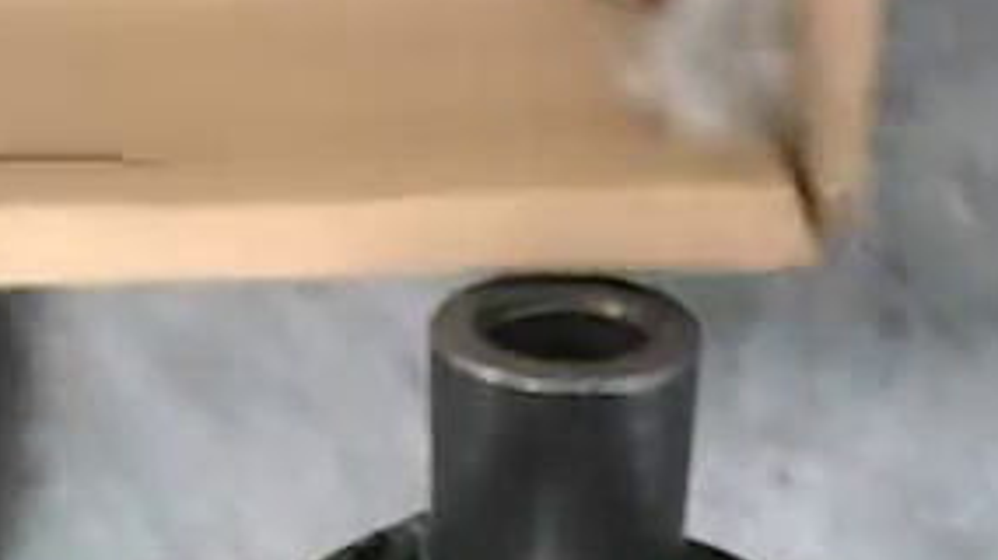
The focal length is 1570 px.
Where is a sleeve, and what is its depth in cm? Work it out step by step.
Position in the image: (551, 551)
Opposite edges: (428, 541), (680, 546)
Apparent span = √((680 − 428)² + (546 − 541)²) = 252 px
Physical span ≈ 1.7 cm
Depth = focal length × physical span / apparent span = 1570 × 1.7 / 252 = 10.6 cm
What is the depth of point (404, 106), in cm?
14.7
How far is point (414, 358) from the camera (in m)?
0.152
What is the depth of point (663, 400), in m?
0.102
